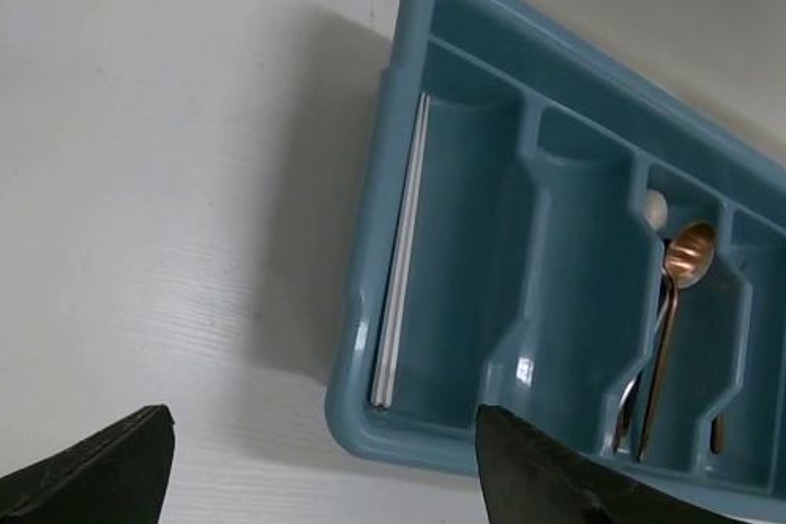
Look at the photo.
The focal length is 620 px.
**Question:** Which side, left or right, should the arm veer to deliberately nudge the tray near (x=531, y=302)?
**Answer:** right

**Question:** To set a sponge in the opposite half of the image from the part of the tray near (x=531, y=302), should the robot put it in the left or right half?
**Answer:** left

